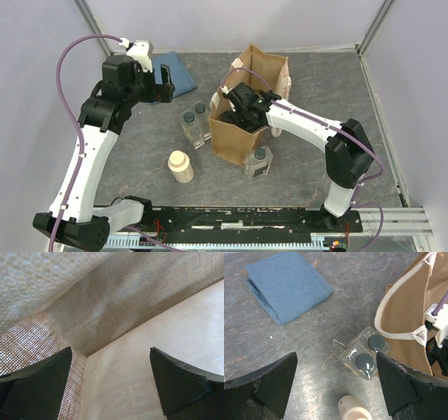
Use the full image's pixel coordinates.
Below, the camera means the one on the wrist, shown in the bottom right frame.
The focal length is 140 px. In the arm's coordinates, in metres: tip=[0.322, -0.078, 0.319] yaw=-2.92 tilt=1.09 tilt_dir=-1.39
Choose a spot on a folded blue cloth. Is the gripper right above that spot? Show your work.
Folded blue cloth: at (286, 285)
Spot straight below the gripper: (329, 361)
Error right in the picture ≈ -0.143 m
Error up in the picture ≈ 0.247 m
Picture right, in the arm's axes = (cos(yaw), sin(yaw)) = (cos(-2.92), sin(-2.92)) = (-0.976, -0.220)
Picture up, in the arm's axes = (-sin(yaw), cos(yaw)) = (0.220, -0.976)
Move = error right × picture right + error up × picture up = -0.143 × (-0.976, -0.220) + 0.247 × (0.220, -0.976) = (0.194, -0.210) m
New position = tip + move = (0.322, -0.078) + (0.194, -0.210) = (0.516, -0.288) m
Length of the move = √(0.194² + (-0.210)²) = 0.286 m
Lined up (within 0.02 m)? 0.286 ≥ 0.02, so no
